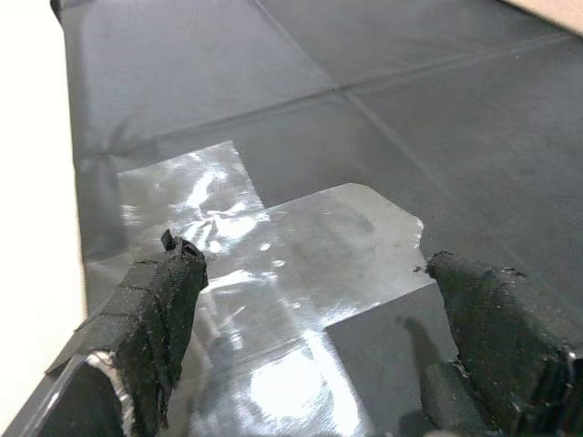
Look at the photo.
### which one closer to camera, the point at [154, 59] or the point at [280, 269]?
The point at [280, 269]

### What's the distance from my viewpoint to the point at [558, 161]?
22.4 centimeters

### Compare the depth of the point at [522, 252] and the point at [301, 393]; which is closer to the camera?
The point at [301, 393]

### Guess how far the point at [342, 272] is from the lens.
16.1 centimeters

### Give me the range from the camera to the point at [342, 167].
22.4 centimeters

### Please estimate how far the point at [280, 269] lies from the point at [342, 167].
8.8 centimeters

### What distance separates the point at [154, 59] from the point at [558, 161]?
31.9 centimeters

